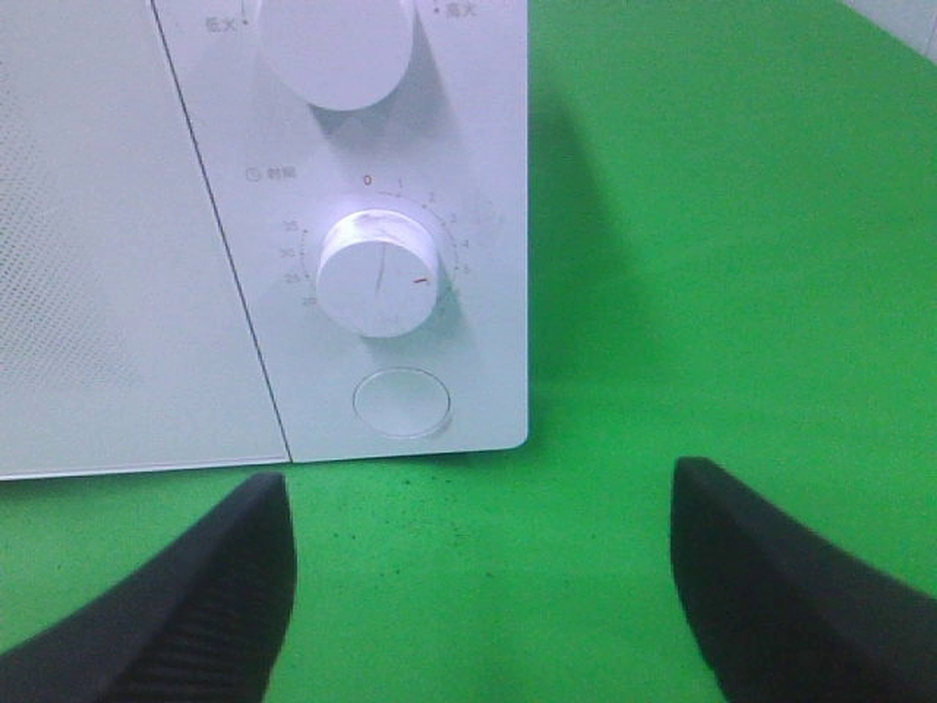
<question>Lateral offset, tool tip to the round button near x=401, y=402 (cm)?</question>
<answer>2.2 cm to the left.</answer>
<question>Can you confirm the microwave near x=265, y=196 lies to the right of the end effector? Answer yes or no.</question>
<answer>No.</answer>
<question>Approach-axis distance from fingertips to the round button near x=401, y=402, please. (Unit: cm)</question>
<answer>14.5 cm.</answer>
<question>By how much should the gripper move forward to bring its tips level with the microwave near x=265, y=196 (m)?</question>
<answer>0.117 m.</answer>
